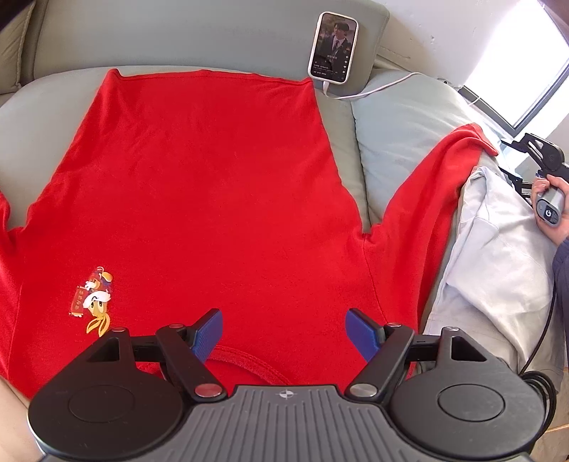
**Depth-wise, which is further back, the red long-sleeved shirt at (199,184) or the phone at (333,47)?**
The phone.

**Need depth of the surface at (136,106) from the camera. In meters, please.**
0.302 meters.

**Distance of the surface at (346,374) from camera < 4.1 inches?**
No.

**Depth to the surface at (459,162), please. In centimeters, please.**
31.0 centimeters.

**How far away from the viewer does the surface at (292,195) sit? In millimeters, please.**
284 millimeters.

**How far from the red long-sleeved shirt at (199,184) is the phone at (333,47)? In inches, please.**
15.9 inches.

